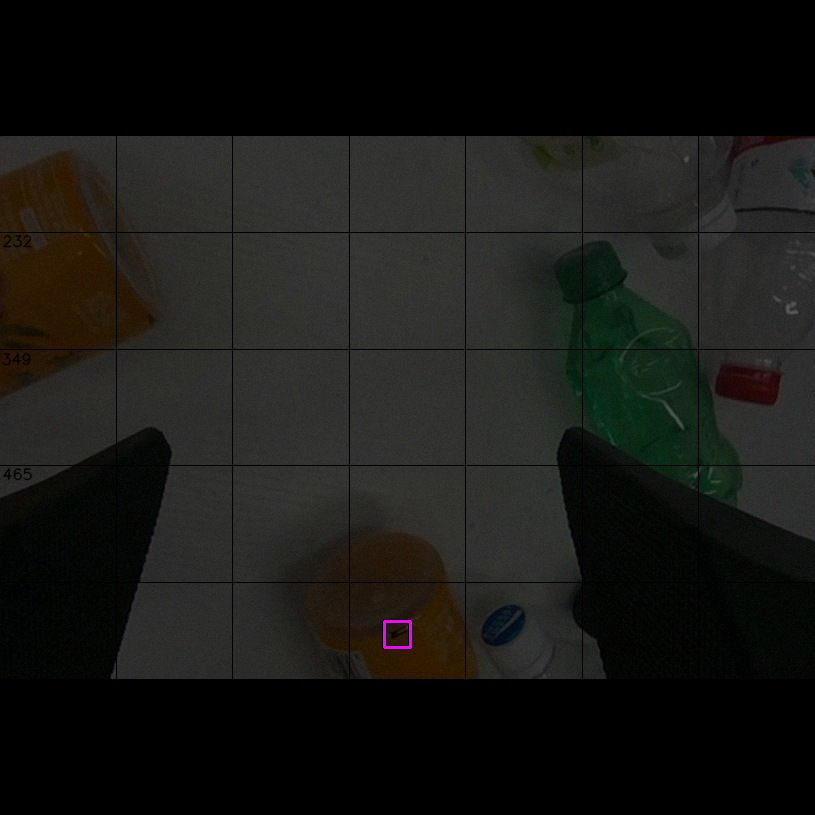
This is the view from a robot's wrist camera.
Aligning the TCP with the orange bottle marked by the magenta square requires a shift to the right.
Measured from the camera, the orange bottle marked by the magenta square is 0.250 m away.
